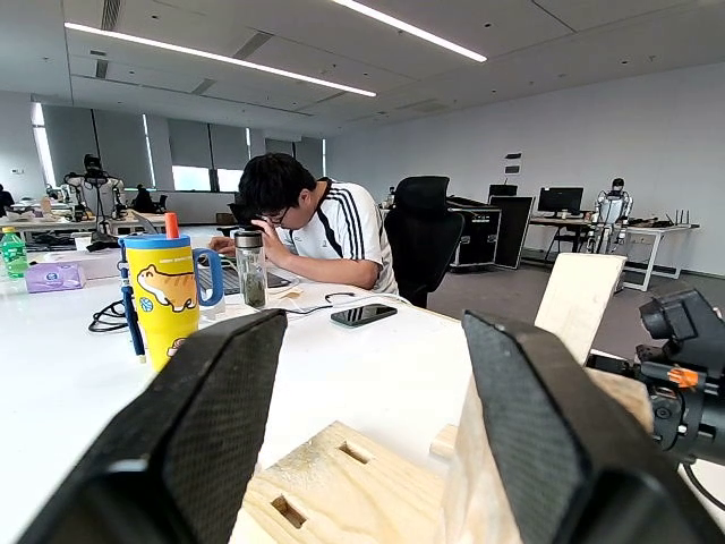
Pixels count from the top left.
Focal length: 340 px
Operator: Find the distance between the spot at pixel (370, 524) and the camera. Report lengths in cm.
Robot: Approx. 25.0 cm
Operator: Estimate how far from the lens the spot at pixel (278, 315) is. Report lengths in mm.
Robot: Approx. 94 mm
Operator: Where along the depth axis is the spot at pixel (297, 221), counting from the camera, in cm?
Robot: Approx. 111.4 cm
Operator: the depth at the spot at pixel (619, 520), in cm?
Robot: Approx. 4.8 cm
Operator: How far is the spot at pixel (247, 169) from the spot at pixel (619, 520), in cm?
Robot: Approx. 112.0 cm
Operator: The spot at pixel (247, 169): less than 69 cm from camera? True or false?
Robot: False
